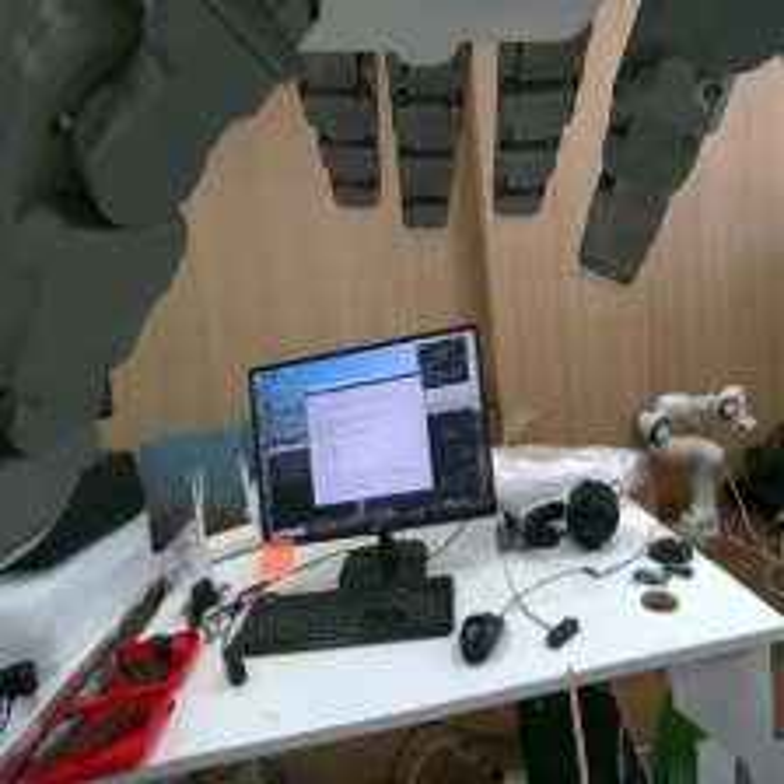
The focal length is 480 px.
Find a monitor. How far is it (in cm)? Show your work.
Position in the image: (383, 439)
Endpoints: (260, 471), (486, 448)
Size in the image = sqrt((486 - 260)^2 + (471 - 448)^2) = 227 px
Actual size: about 52.1 cm
Depth = focal length * actual size / size in the image = 480 * 52.1 / 227 = 110.2 cm
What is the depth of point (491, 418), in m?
2.22
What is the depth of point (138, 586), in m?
1.25
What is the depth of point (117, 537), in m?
1.20
